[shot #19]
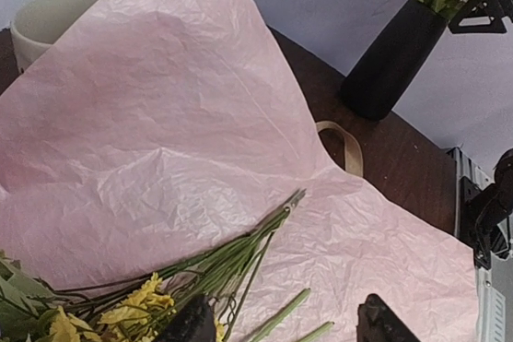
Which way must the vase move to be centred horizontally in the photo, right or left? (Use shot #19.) left
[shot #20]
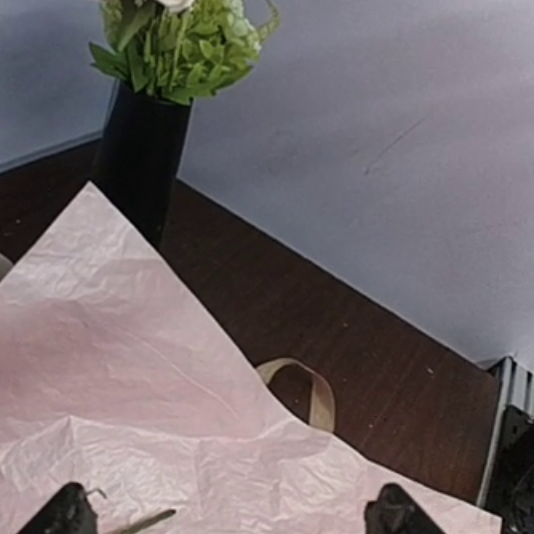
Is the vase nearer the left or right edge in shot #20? left
